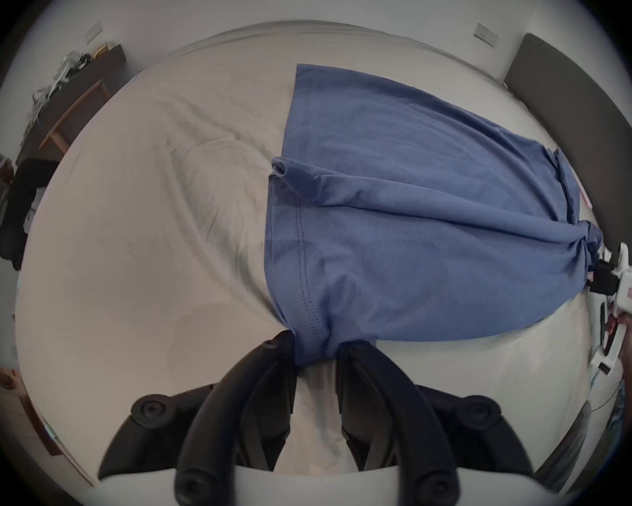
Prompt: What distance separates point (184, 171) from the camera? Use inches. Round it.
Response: 6

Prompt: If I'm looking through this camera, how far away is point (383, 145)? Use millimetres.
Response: 192

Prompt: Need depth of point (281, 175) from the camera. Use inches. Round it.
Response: 6

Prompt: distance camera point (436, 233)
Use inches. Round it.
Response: 6

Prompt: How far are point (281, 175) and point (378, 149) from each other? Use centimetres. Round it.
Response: 11

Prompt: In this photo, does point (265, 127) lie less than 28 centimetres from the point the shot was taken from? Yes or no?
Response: yes

